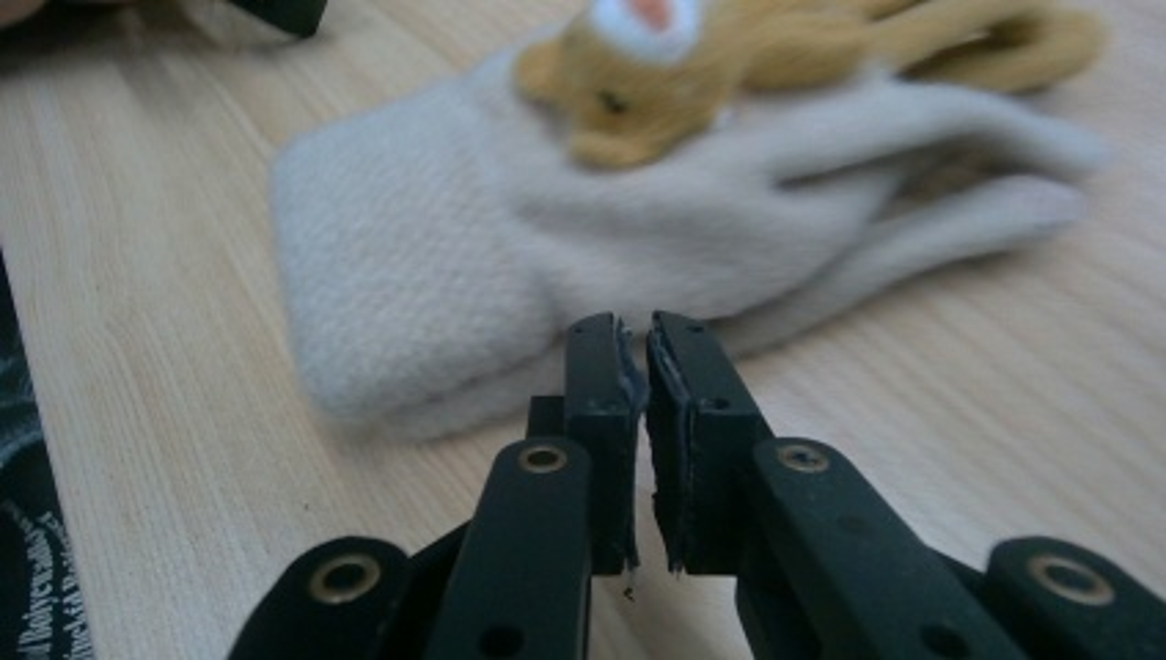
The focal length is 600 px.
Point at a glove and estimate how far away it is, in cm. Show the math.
Location: (460, 240)
Edges: (287, 294), (1003, 99)
Size in pixels = sqrt((1003 - 287)^2 + (294 - 99)^2) = 742 px
Actual size: about 17.8 cm
Distance = focal length * actual size / size in pixels = 600 * 17.8 / 742 = 14.4 cm
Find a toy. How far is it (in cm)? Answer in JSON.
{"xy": [644, 64], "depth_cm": 14.0}
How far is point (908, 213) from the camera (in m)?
0.150
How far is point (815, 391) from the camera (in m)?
0.132
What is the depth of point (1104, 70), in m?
0.167
